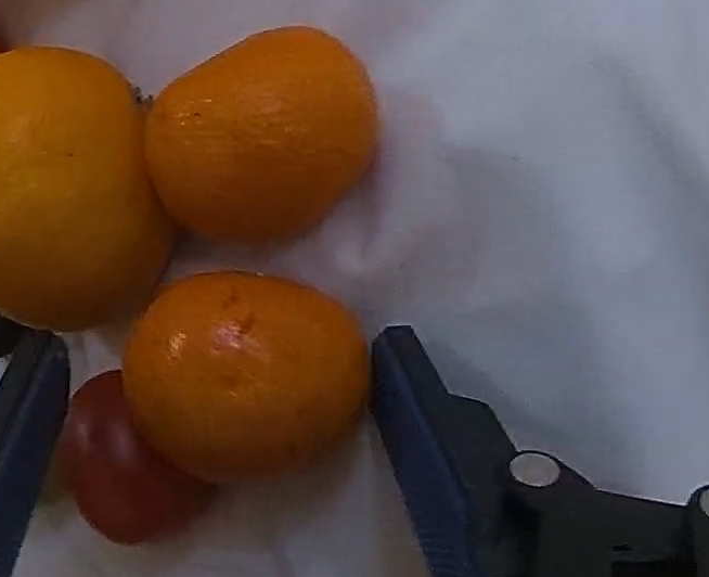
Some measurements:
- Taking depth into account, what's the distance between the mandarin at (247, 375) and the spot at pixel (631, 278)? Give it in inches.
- 2.6 in
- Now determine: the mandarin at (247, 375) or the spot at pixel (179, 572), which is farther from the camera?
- the spot at pixel (179, 572)
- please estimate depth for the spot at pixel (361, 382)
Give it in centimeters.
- 11.7 cm
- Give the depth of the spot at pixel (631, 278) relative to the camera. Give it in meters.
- 0.107 m
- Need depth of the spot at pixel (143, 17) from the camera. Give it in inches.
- 5.8 in
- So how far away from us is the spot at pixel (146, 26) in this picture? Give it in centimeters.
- 14.7 cm
